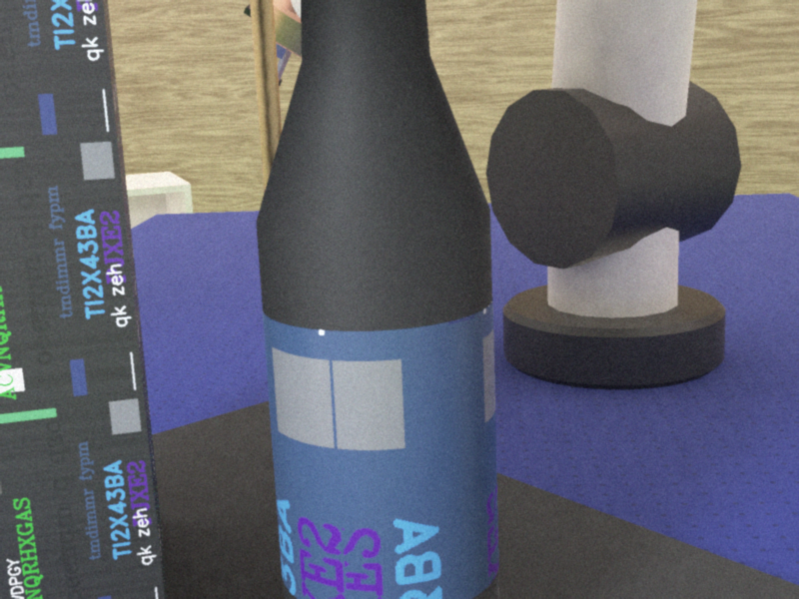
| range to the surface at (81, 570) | 25.2 centimeters. |
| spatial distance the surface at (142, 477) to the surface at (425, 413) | 6.8 centimeters. |
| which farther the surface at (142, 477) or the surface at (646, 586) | The surface at (646, 586). |
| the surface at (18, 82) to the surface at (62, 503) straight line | 9.5 centimeters. |
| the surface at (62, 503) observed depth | 24.7 centimeters. |
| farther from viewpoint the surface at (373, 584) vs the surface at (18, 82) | The surface at (373, 584). |
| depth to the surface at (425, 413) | 25.8 centimeters. |
